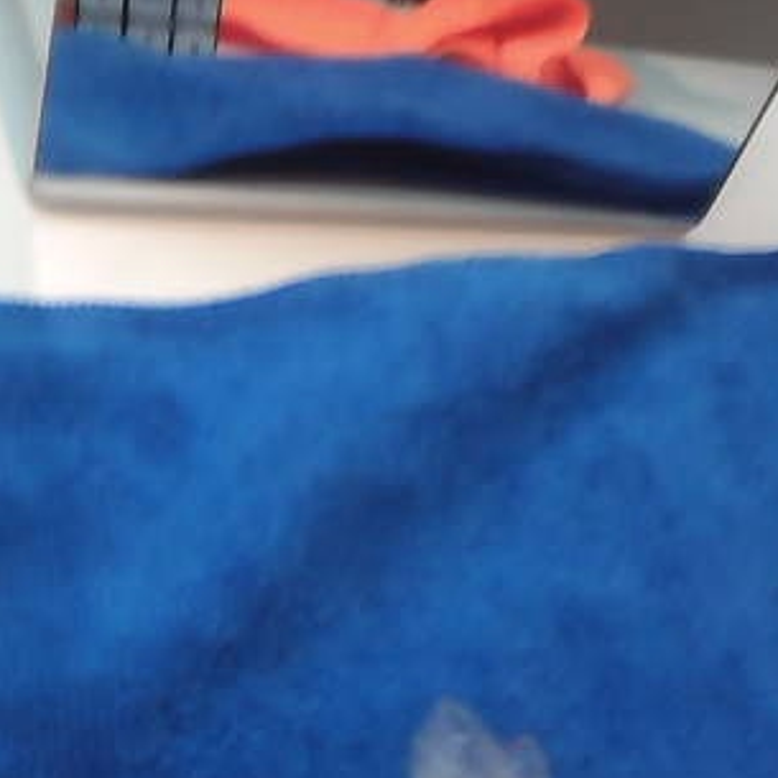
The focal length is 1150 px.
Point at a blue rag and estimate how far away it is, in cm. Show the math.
Position in the image: (445, 126)
Endpoints: (385, 176), (392, 59)
Apparent size = √((392 - 385)² + (176 - 59)²) = 117 px
True size ≈ 3.0 cm
Depth = focal length · true size / apparent size = 1150 · 3.0 / 117 = 29.5 cm
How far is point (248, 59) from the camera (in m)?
0.263
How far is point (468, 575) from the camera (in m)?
0.233
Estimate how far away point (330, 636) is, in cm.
21.0
